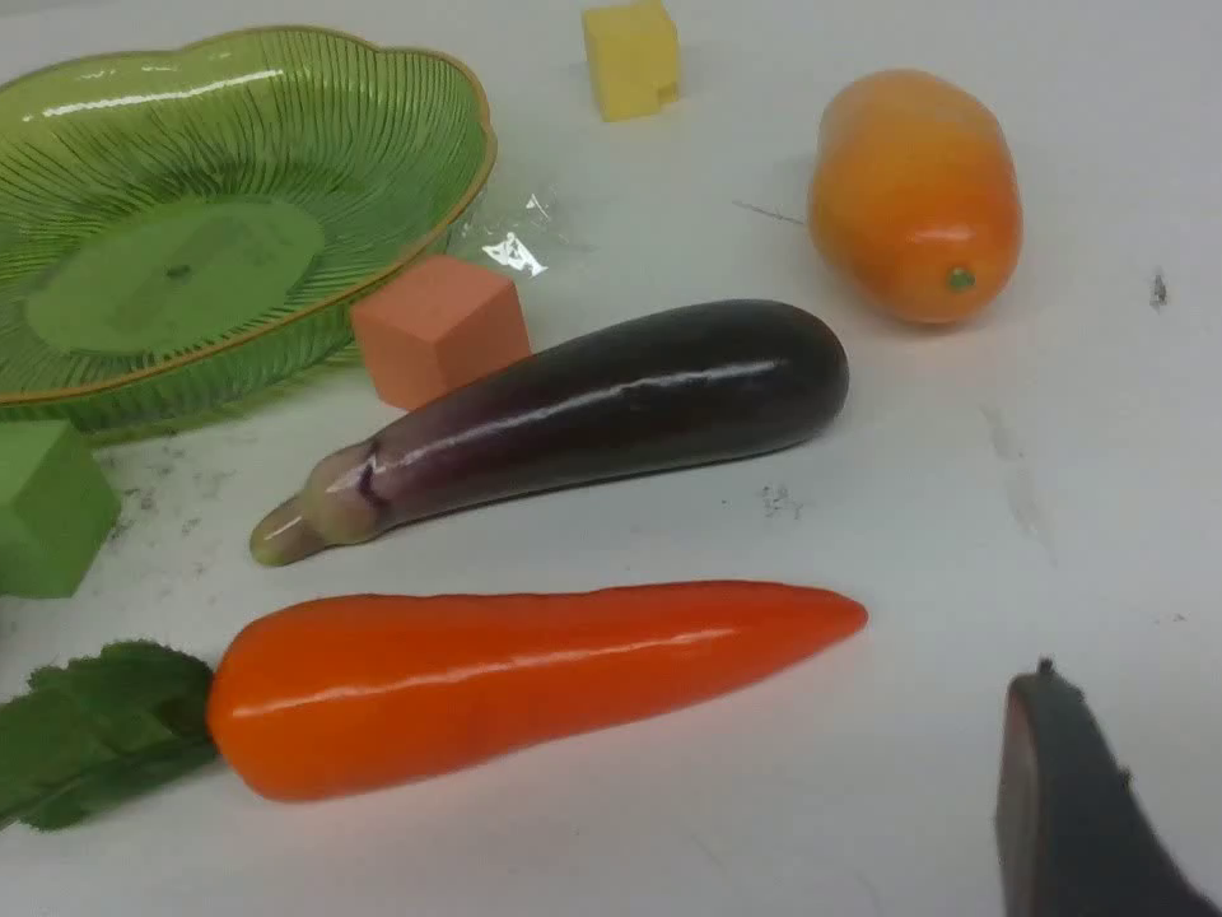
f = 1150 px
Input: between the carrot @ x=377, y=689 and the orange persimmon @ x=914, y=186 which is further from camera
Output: orange persimmon
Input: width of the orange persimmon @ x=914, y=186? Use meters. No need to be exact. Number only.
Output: 0.07
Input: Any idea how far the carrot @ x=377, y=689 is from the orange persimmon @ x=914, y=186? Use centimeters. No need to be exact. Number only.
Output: 21
